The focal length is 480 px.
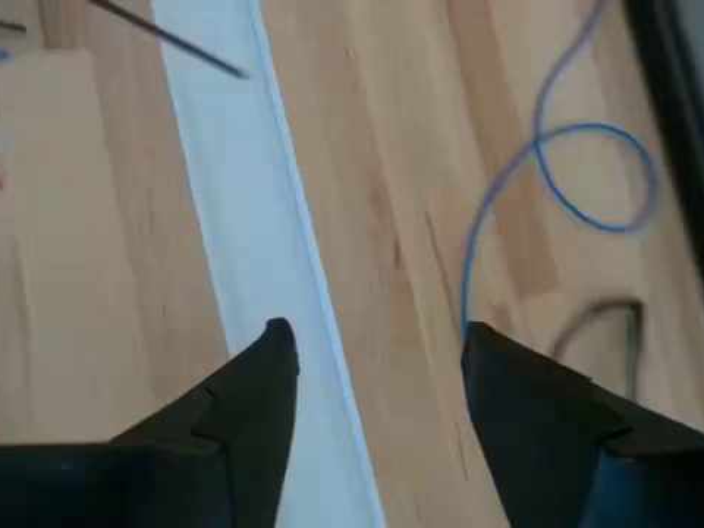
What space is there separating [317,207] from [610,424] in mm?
188

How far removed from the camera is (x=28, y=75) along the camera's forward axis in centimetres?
21.0

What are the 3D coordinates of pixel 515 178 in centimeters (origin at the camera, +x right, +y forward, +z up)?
(9.2, 26.8, 4.8)

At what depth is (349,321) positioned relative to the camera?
9.24 inches

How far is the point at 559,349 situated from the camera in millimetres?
263

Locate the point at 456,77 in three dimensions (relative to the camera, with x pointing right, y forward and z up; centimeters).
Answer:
(5.9, 26.6, 10.5)

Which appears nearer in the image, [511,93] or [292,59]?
[292,59]

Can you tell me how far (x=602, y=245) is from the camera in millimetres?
278

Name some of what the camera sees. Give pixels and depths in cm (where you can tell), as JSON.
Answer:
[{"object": "loose blue wire", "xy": [553, 182]}, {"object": "strip", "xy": [241, 220], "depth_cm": 22.7}]

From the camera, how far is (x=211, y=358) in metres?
0.216

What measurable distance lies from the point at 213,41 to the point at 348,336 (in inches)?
6.35

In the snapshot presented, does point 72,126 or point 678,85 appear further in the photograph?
point 678,85

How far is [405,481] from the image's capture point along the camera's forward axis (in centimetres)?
23.3

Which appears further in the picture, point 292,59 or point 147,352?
point 292,59

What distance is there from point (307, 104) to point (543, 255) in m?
0.153

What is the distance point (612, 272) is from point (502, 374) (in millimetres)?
230

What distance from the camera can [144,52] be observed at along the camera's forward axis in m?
0.224

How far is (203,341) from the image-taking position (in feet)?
0.710
